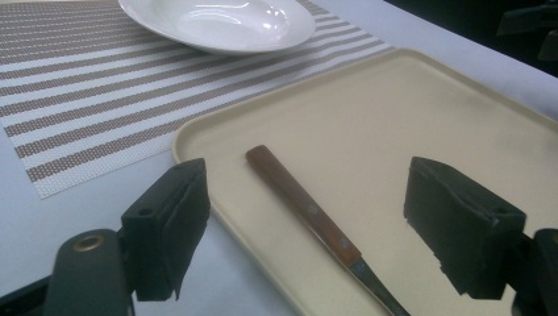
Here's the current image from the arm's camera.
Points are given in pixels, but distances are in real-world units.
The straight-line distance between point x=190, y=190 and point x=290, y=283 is 0.10 meters.
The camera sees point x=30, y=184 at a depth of 0.16 meters.
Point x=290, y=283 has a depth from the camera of 0.15 meters.
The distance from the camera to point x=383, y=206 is 0.20 meters.
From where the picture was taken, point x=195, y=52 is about 0.30 meters away.
